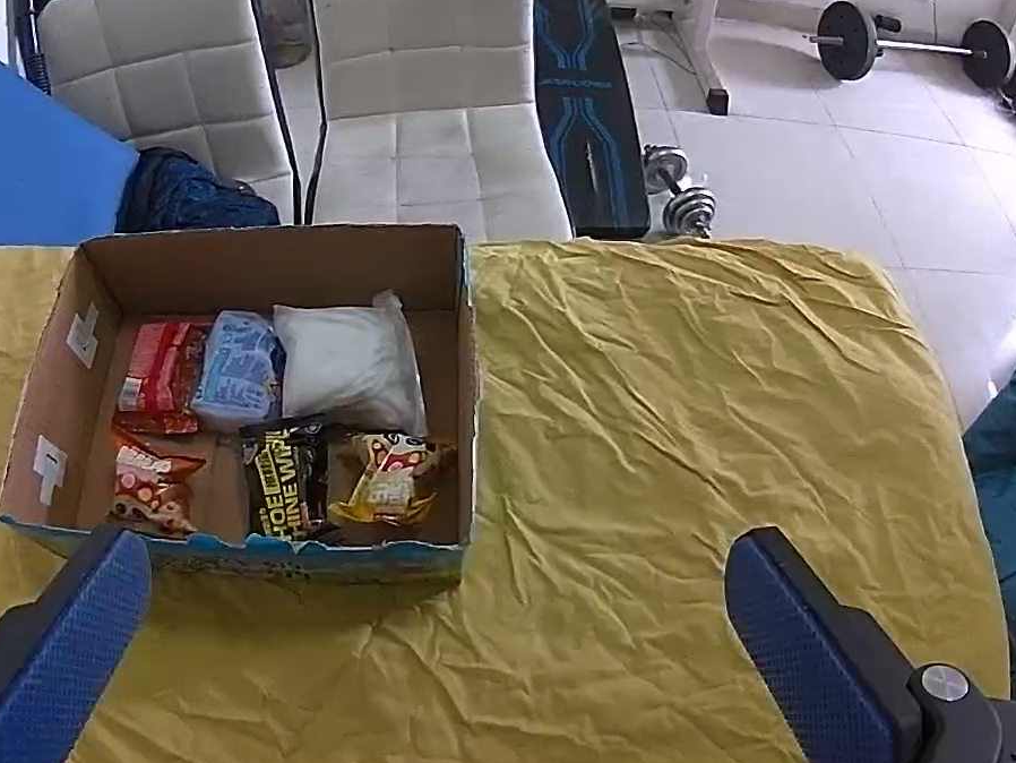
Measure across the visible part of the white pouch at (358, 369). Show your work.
Actual size ~ 10.7 cm
Edge pixels: (284, 380), (416, 362)
Apparent size = sqrt((416 - 284)**2 + (380 - 362)**2) = 133 px
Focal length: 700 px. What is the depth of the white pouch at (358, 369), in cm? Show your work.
Depth = focal length * actual size / apparent size = 700 * 10.7 / 133 = 56.3 cm
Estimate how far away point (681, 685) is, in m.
0.459
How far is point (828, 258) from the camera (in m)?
0.695
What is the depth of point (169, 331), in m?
0.579
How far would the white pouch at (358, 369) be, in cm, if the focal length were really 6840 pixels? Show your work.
Depth = focal length * actual size / apparent size = 6840 * 10.7 / 133 = 550.3 cm
